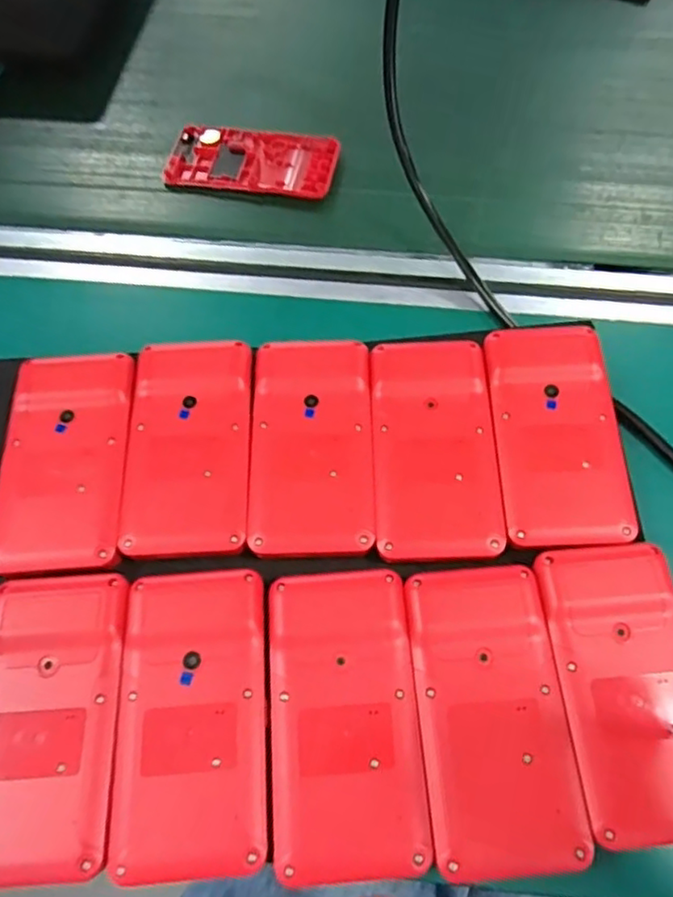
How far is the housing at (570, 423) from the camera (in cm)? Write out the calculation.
Opposite edges: (547, 327), (575, 546)
Physical size ≈ 11.2 cm
Apparent size = √((575 − 547)² + (546 − 327)²) = 221 px
Focal length ≈ 630 px
Distance from the camera = focal length × physical size ÷ apparent size = 630 × 11.2 ÷ 221 = 31.9 cm
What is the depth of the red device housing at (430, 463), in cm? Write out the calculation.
Opposite edges: (433, 342), (442, 560)
Physical size ≈ 11.1 cm
Apparent size = √((442 − 433)² + (560 − 342)²) = 218 px
Distance from the camera = focal length × physical size ÷ apparent size = 630 × 11.1 ÷ 218 = 32.1 cm
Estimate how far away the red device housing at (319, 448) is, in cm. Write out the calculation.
Opposite edges: (311, 341), (311, 556)
Physical size ≈ 11.1 cm
Apparent size = 556 − 341 = 215 px
Distance from the camera = focal length × physical size ÷ apparent size = 630 × 11.1 ÷ 215 = 32.5 cm
